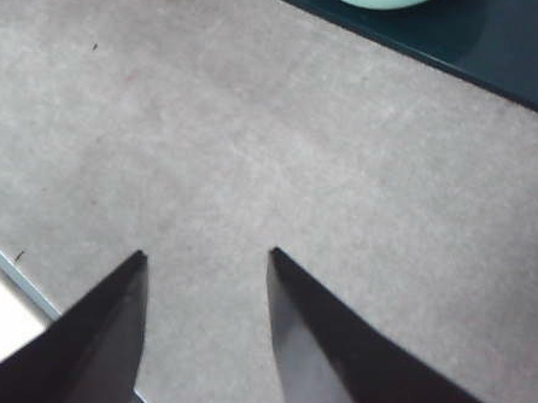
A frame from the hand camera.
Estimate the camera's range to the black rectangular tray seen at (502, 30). about 315 mm
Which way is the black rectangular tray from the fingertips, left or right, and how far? 171 mm right
